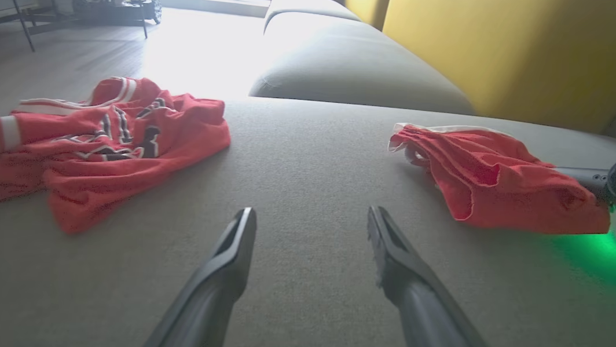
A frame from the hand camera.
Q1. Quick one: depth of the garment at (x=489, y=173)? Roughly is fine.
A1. 9 in

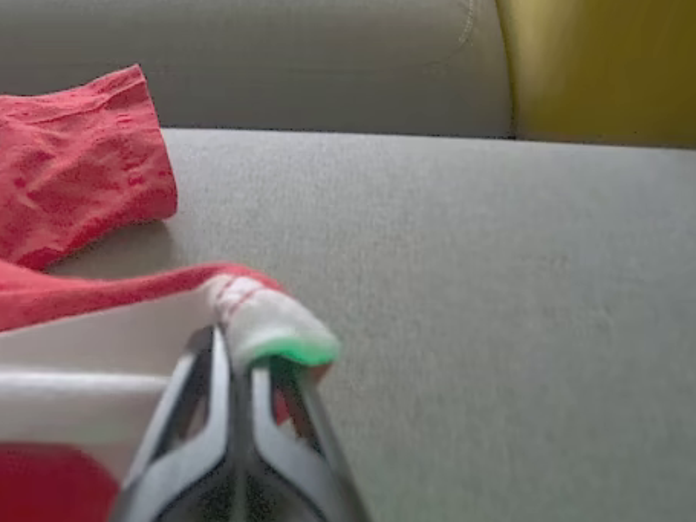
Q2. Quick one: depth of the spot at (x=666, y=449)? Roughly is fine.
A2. 9 in

